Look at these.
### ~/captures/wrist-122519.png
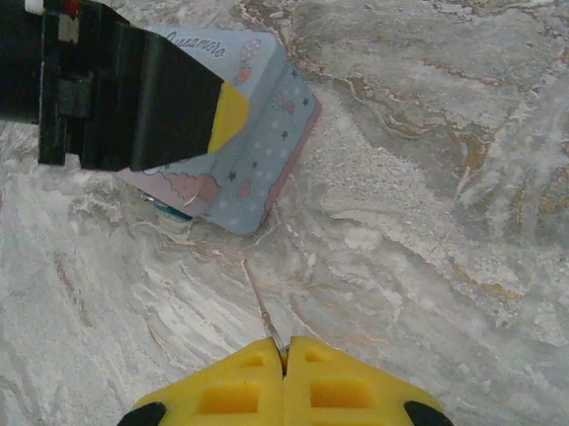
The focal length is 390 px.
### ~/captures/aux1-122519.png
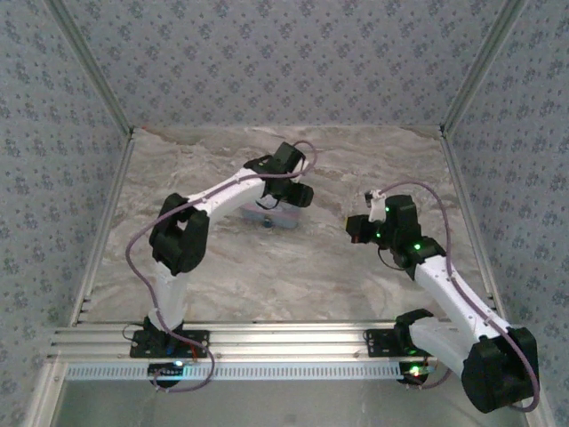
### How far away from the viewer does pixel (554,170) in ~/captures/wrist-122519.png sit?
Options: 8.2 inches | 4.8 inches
8.2 inches

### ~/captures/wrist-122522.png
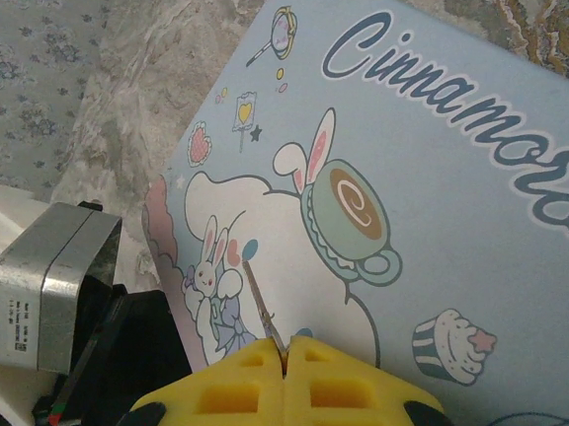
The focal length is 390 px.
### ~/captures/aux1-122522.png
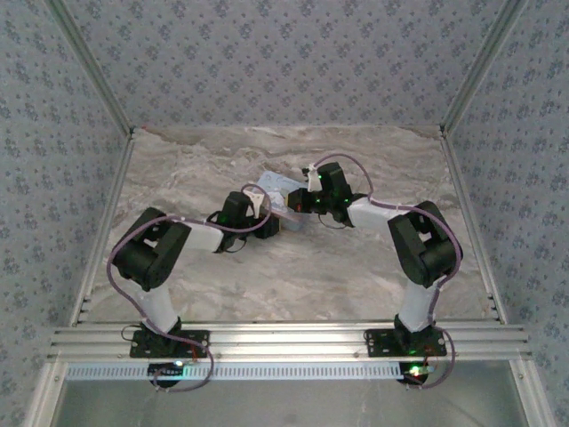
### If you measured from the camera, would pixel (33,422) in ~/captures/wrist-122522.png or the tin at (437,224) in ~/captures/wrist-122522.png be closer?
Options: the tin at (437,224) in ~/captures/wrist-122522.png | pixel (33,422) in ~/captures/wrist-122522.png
the tin at (437,224) in ~/captures/wrist-122522.png

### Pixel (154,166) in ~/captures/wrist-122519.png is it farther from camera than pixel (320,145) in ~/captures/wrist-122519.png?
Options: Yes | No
No

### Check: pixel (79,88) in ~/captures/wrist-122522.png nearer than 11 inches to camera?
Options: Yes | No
No

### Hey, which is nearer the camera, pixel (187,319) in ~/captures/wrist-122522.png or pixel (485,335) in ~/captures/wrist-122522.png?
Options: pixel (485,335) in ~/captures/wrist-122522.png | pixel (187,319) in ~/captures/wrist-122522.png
pixel (485,335) in ~/captures/wrist-122522.png

